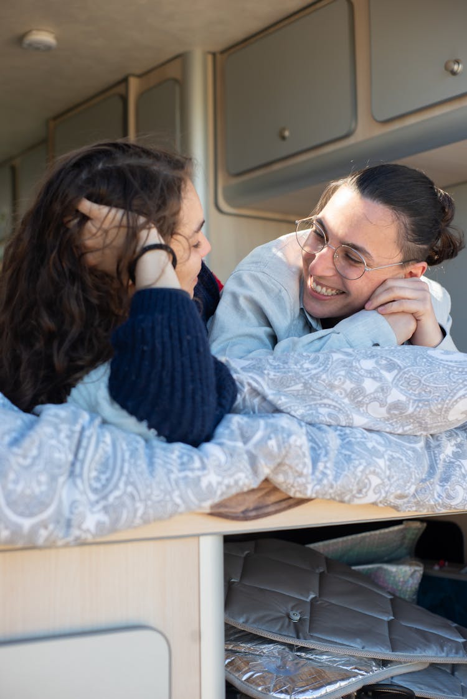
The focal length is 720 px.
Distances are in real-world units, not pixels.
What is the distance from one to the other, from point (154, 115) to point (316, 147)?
0.60 metres

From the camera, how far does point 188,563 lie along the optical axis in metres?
0.62

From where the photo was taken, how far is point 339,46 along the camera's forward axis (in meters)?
1.71

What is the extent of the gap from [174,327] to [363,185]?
0.51 metres

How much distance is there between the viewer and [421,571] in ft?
3.87

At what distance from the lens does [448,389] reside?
0.74 m

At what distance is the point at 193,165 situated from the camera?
3.18 feet

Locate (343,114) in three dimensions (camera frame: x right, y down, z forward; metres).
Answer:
(0.26, -0.55, 1.69)

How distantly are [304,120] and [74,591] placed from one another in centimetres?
147

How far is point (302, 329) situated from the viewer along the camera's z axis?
104 cm

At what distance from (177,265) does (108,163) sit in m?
0.13

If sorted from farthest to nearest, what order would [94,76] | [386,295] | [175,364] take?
[94,76] → [386,295] → [175,364]

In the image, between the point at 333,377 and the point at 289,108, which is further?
the point at 289,108

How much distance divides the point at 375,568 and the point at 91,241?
728mm

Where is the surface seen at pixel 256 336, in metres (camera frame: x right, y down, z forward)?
(0.03, -0.02, 0.95)

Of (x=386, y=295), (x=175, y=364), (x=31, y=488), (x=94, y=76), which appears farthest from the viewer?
(x=94, y=76)

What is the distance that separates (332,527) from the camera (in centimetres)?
130

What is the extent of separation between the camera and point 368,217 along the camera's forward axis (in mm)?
1035

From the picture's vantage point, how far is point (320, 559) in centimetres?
106

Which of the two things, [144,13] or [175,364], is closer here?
[175,364]

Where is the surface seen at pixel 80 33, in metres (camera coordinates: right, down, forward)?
(-0.42, -0.86, 1.97)

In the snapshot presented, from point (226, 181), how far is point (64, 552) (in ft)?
5.16

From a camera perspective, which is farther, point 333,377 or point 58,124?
point 58,124
